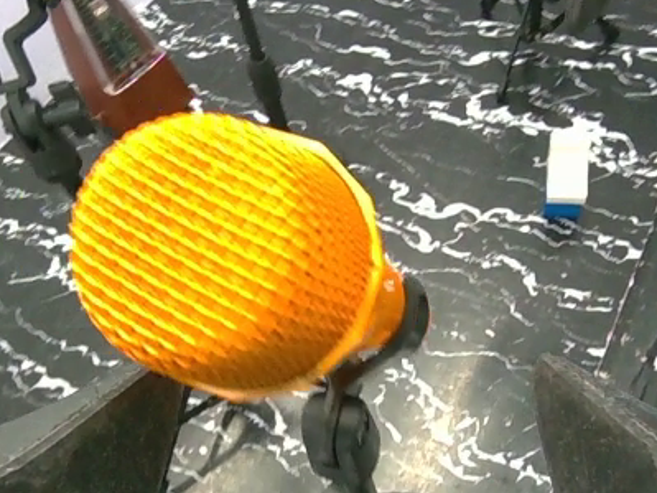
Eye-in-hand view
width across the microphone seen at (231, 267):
5 centimetres
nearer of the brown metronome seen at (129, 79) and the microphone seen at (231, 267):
The microphone
